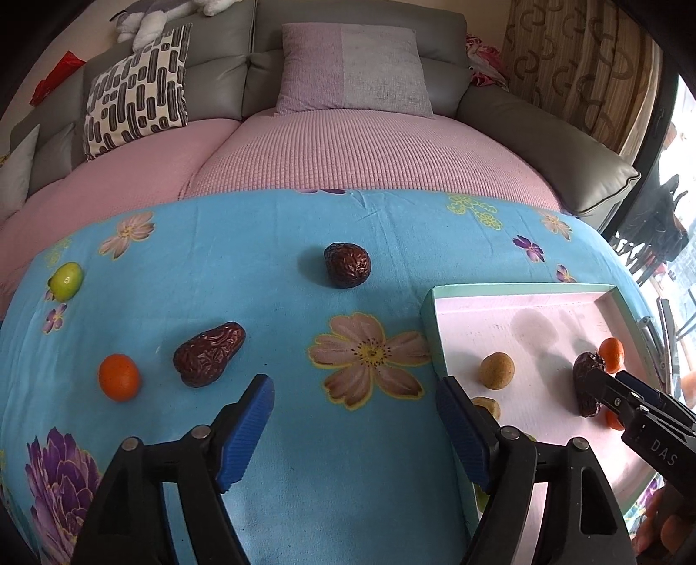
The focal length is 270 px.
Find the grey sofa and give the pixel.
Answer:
(355,12)

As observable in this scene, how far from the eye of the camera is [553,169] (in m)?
0.427

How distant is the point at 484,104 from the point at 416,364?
88.4 centimetres

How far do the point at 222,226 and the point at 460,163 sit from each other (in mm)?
385

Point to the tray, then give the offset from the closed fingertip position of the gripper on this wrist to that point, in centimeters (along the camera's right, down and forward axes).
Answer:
(430, 321), offset (5.3, -2.5, 4.5)

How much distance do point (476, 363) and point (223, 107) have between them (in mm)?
910

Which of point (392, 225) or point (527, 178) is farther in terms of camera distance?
point (527, 178)

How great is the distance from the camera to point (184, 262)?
21.1 cm

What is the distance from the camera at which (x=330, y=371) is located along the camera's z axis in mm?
172

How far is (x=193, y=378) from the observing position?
0.459ft

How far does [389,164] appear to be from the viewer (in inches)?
13.96

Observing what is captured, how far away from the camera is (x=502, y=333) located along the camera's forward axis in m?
0.195

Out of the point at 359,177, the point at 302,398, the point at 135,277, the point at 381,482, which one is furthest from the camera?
the point at 359,177

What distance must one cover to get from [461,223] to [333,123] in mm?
353

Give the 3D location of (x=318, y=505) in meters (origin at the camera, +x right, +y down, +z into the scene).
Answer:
(-0.019, 0.112, 0.119)

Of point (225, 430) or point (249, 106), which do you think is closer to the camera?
point (225, 430)

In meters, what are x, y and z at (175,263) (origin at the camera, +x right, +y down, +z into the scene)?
(-0.167, -0.041, 0.209)

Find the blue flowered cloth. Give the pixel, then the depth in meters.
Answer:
(279, 282), 0.210 meters

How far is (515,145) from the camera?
1.675 feet

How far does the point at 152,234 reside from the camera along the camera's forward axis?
0.228 metres
